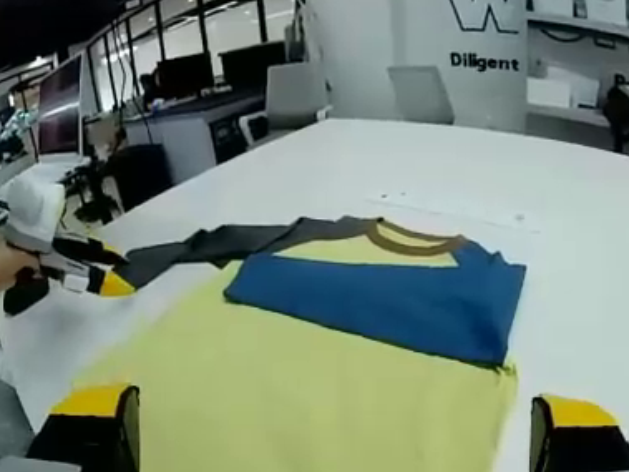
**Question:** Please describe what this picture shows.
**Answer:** A long-sleeved shirt in yellow, blue and grey lies on a white table in an office, with a gripper at the left holding the end of one sleeve.

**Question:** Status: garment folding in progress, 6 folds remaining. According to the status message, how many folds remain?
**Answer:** 6 folds.

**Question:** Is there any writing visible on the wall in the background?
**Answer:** Yes, the word "Diligent" is visible there.

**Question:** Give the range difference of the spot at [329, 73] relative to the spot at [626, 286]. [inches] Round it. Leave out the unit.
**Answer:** 88

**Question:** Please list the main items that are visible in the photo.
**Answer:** Shirt, white table, grippers, chairs, monitors, shelves.

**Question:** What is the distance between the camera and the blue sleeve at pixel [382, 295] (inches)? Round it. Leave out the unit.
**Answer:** 14

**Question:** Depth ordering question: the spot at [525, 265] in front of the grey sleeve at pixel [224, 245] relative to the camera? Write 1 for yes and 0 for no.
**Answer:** 1

